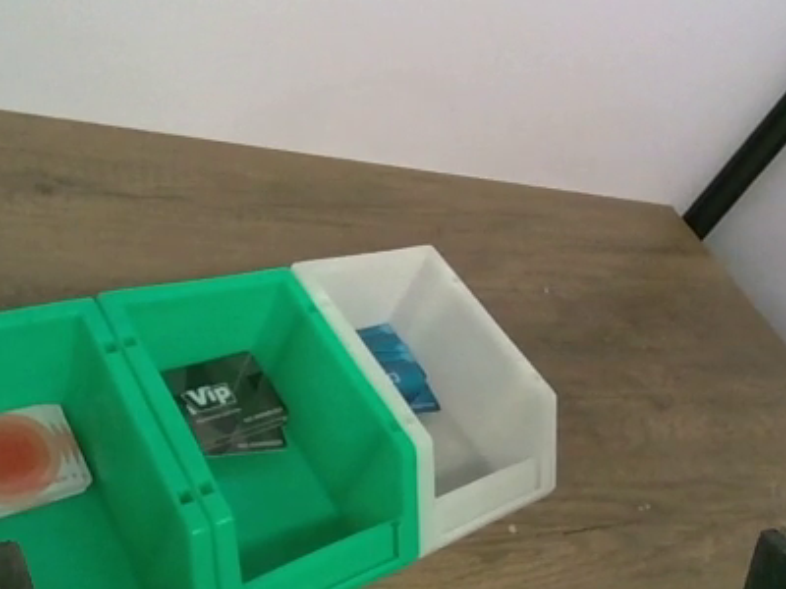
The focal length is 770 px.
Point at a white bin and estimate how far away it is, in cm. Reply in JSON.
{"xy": [488, 446], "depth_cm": 52.0}
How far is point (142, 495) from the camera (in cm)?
35.6
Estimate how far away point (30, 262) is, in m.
0.498
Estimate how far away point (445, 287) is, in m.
0.543
